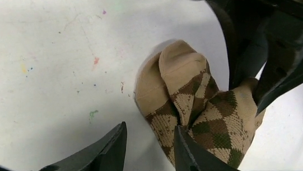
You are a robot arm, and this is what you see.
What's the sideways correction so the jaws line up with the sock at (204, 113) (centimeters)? 4 cm to the right
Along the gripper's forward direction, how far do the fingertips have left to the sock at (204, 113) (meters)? Roughly 0.03 m
